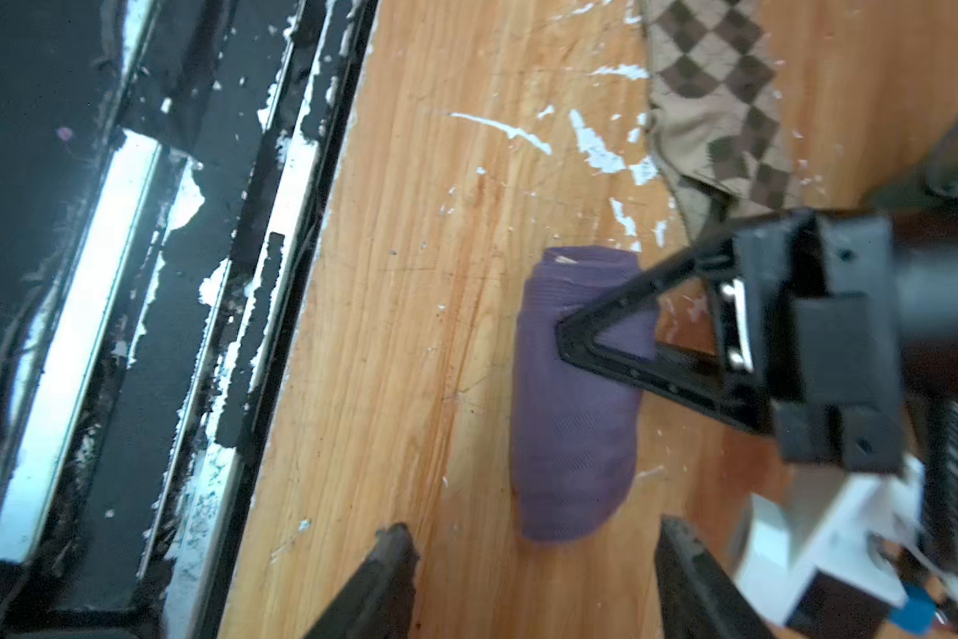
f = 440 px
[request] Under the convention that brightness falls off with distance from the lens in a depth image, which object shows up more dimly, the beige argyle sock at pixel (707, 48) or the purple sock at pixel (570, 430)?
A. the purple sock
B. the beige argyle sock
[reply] B
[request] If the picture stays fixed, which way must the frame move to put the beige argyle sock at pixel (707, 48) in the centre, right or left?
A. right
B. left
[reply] A
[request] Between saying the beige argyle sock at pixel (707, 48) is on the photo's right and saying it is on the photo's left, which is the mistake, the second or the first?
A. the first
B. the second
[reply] B
